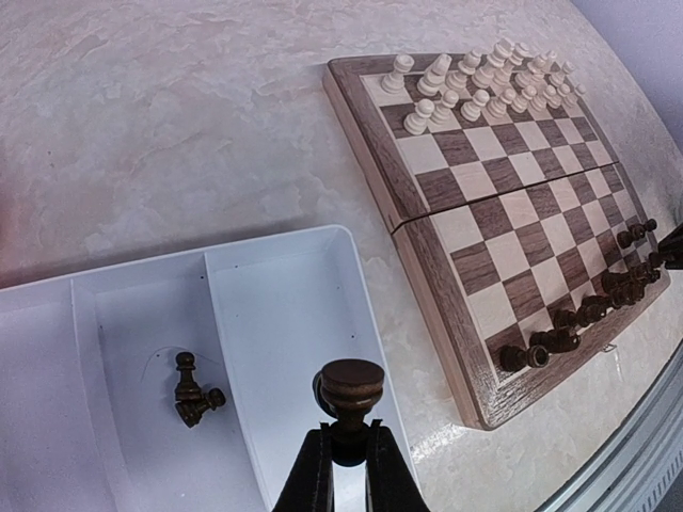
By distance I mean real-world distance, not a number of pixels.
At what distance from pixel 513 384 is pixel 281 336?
15.1cm

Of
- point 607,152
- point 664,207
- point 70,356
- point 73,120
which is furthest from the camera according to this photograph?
point 664,207

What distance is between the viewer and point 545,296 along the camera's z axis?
9.59 inches

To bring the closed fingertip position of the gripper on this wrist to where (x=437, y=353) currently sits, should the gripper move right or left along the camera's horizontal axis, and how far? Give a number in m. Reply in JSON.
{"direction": "right", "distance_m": 0.061}

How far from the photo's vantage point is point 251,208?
241 mm

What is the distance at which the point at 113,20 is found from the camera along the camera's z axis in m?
0.27

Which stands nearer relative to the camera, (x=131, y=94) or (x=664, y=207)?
(x=131, y=94)

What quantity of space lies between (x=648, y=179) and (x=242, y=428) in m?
0.53

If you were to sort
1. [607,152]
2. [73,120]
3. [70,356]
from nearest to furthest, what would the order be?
[70,356] < [73,120] < [607,152]

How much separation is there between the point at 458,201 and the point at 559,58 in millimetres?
354

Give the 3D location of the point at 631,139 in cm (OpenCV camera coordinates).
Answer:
(39.4, -16.0, 39.3)

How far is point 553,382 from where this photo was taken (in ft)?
0.74

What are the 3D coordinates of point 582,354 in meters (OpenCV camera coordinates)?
(0.179, 0.074, 0.237)

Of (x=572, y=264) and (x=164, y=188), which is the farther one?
(x=572, y=264)

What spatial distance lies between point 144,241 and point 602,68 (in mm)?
642

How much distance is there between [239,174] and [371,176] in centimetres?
9.1

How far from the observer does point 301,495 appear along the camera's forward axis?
6.3 cm

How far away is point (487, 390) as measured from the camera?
212mm

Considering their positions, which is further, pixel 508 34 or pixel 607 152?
pixel 508 34

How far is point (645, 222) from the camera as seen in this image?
11.01 inches

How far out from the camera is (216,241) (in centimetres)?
22.9

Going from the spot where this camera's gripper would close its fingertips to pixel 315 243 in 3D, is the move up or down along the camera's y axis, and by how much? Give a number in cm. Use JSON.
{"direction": "up", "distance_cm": 5.8}

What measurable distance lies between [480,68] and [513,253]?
0.542ft

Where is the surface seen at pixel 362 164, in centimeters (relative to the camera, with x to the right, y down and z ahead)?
(1.4, -6.5, 26.3)

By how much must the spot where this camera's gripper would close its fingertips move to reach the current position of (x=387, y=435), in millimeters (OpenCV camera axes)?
(10, -7, -9)

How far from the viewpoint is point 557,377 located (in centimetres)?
22.7

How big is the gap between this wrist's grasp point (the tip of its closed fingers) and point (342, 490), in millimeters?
137
